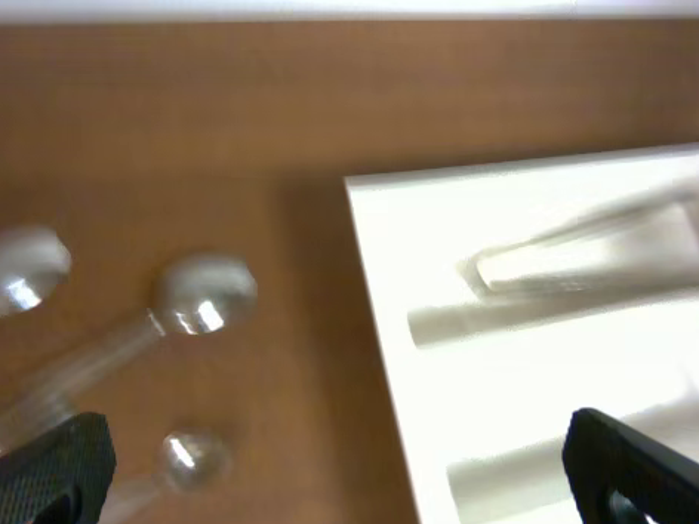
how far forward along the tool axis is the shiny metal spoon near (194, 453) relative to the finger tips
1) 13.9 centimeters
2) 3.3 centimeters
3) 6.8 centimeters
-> 1) 13.9 centimeters
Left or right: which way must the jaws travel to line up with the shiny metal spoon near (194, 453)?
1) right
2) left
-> 2) left
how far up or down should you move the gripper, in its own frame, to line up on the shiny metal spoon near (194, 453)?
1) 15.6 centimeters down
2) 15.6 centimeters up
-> 1) 15.6 centimeters down
